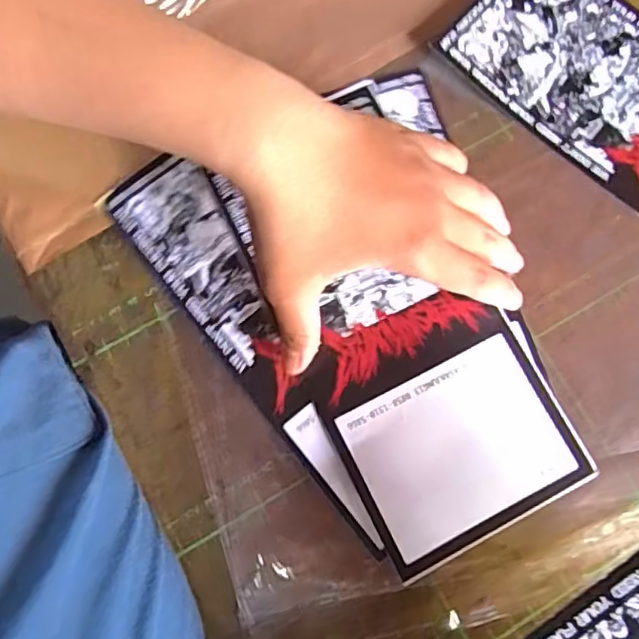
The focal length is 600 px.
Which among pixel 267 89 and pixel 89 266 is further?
pixel 89 266

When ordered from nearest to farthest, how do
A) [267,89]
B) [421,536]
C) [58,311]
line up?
[267,89] → [421,536] → [58,311]

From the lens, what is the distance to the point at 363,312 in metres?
0.297

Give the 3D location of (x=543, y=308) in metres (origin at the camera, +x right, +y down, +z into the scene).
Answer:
(0.112, -0.005, 0.299)

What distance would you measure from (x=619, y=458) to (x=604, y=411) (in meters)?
0.023

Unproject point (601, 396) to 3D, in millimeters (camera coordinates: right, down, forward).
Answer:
(137, 37, 291)

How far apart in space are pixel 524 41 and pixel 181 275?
227 mm

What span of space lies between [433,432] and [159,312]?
0.146 metres

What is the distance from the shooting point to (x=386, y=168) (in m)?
0.229

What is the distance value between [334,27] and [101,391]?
22.8cm

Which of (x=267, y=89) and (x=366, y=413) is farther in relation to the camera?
(x=366, y=413)

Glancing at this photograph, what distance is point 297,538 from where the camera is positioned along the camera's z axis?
0.924 ft

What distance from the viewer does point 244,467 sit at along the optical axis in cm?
28.7

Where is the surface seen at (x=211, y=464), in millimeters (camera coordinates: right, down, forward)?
(-50, 67, 287)

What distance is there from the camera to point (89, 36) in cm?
21.1

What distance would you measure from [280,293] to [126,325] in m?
0.100

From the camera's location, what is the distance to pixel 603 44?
325mm

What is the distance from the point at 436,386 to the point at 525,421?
0.149 feet

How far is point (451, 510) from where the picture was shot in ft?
0.908

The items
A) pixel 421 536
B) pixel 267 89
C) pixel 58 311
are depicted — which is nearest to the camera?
pixel 267 89

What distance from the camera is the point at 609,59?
32.4cm

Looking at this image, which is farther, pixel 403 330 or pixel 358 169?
pixel 403 330

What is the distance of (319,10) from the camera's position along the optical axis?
0.323 meters
